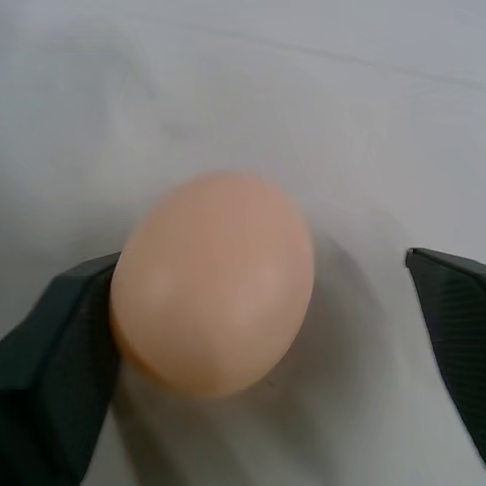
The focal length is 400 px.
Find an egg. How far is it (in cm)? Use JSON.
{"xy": [213, 294], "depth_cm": 7.2}
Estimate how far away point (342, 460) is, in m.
0.085
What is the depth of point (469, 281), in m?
0.074
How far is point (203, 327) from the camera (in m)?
0.070
